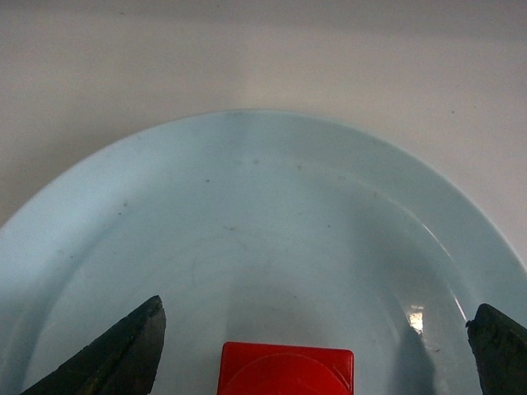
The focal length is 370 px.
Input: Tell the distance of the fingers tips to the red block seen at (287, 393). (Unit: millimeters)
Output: Approx. 31 millimeters.
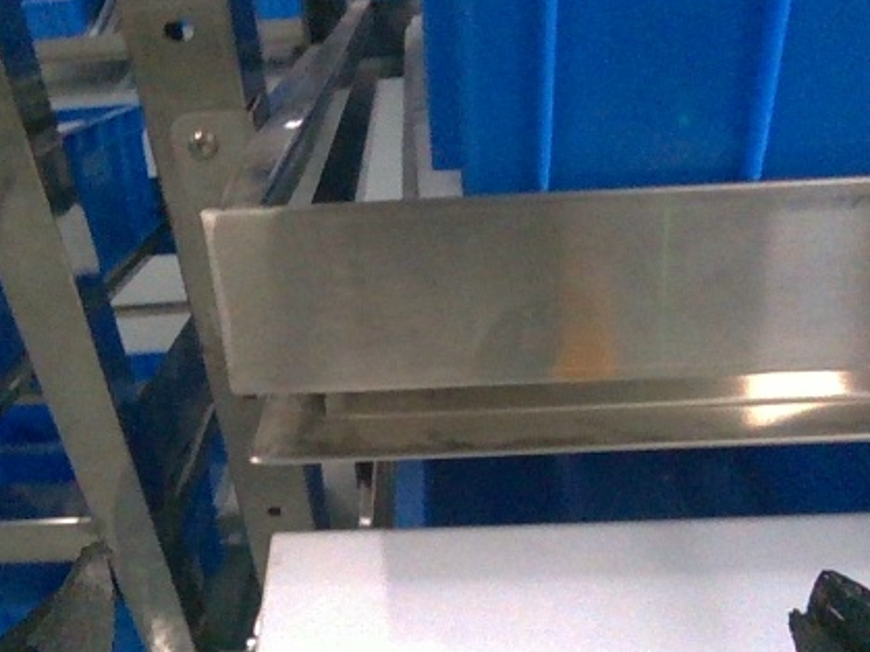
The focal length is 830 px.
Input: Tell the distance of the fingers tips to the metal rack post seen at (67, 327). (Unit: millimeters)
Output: Approx. 370 millimeters.
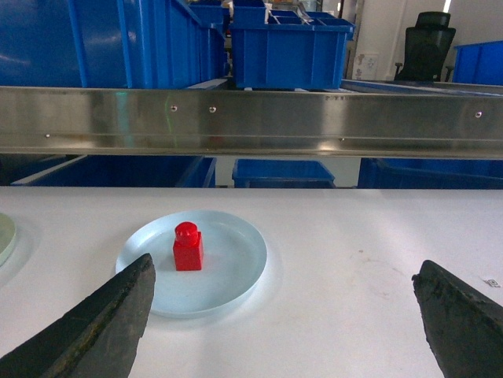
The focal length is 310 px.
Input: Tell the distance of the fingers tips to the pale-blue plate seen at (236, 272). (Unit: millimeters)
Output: Approx. 294 millimeters.
